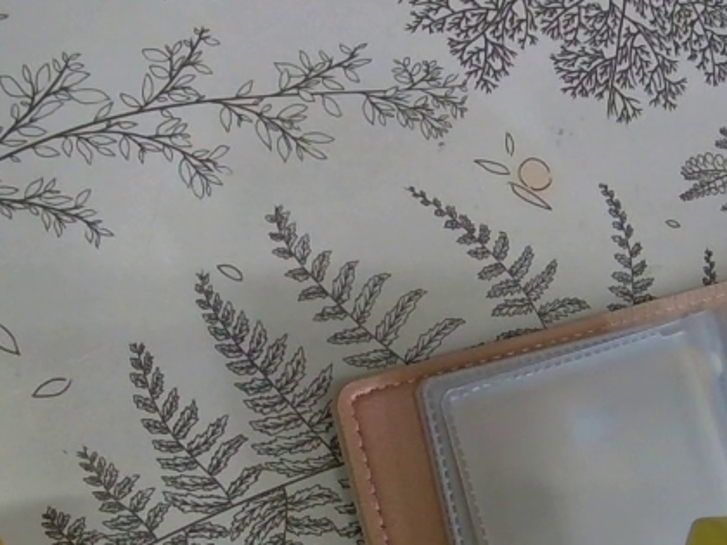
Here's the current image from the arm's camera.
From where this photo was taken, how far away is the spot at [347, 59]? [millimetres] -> The camera sees the spot at [347, 59] at a depth of 144 mm.
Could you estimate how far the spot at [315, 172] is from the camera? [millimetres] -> The image puts the spot at [315, 172] at a depth of 138 mm.
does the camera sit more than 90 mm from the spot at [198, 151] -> Yes
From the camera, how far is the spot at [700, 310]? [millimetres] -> The spot at [700, 310] appears at a camera distance of 145 mm.
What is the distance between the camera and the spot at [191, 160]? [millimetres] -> From where the picture was taken, the spot at [191, 160] is about 133 mm away.
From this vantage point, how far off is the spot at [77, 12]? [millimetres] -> From where the picture was taken, the spot at [77, 12] is about 134 mm away.
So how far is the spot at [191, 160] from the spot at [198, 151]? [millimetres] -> The segment joining the spot at [191, 160] and the spot at [198, 151] has a length of 2 mm.
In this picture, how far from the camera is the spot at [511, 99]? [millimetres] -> The spot at [511, 99] appears at a camera distance of 150 mm.
